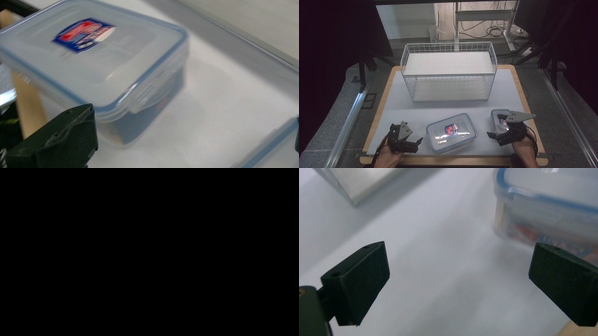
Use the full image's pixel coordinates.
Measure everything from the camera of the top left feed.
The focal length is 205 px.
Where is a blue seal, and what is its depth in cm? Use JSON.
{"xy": [92, 51], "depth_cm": 18.5}
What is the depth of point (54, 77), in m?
0.168
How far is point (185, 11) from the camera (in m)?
0.358
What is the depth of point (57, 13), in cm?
23.1
